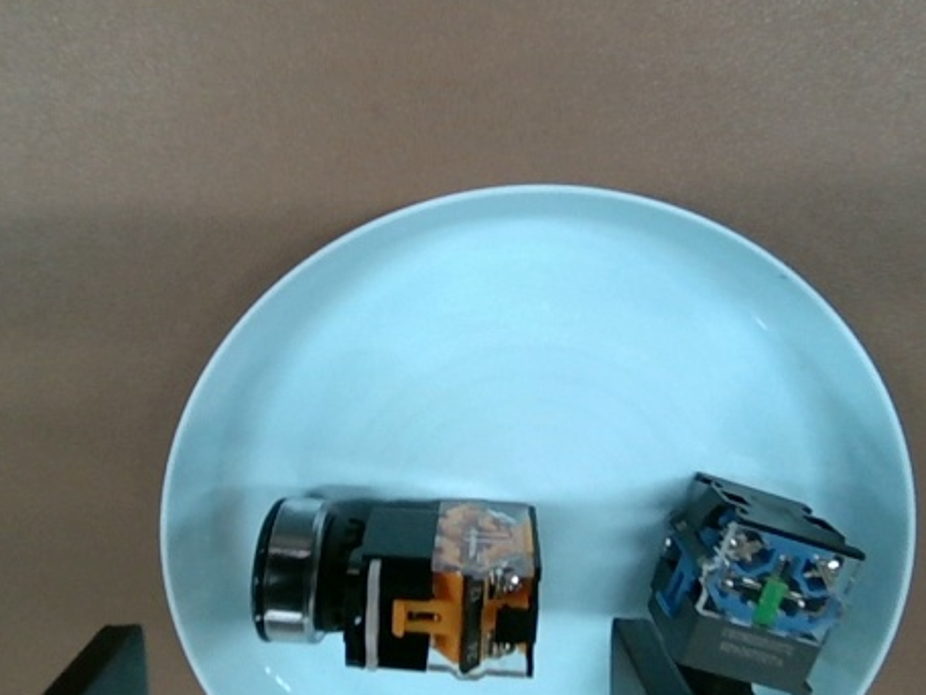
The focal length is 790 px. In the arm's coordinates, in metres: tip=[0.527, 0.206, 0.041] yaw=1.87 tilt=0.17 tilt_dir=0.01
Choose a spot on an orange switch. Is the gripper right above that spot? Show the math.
Orange switch: at (413, 584)
Spot straight below the gripper: (390, 601)
Offset right in the picture ≈ 0.005 m
Offset up in the picture ≈ 0.004 m
Picture right, in the arm's axes = (cos(yaw), sin(yaw)) = (cos(1.87), sin(1.87)) = (-0.295, 0.956)
Picture up, in the arm's axes = (-sin(yaw), cos(yaw)) = (-0.956, -0.295)
Move = offset right · picture right + offset up · picture up = 0.005 · (-0.295, 0.956) + 0.004 · (-0.956, -0.295) = (-0.005, 0.004) m
Target = tip + move = (0.527, 0.206) + (-0.005, 0.004) = (0.522, 0.210) m
Distance to move = √((-0.005)² + 0.004²) = 0.006 m
Lined up (within 0.02 m)? 0.006 < 0.02, so yes
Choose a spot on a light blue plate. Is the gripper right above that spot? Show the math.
Light blue plate: at (549, 352)
Spot straight below the gripper: (390, 601)
Offset right in the picture ≈ 0.039 m
Offset up in the picture ≈ 0.048 m
Picture right, in the arm's axes = (cos(yaw), sin(yaw)) = (cos(1.87), sin(1.87)) = (-0.295, 0.956)
Picture up, in the arm's axes = (-sin(yaw), cos(yaw)) = (-0.956, -0.295)
Move = offset right · picture right + offset up · picture up = 0.039 · (-0.295, 0.956) + 0.048 · (-0.956, -0.295) = (-0.057, 0.023) m
Target = tip + move = (0.527, 0.206) + (-0.057, 0.023) = (0.470, 0.229) m
Distance to move = √((-0.057)² + 0.023²) = 0.061 m
Lined up (within 0.02 m)? 0.061 ≥ 0.02, so no
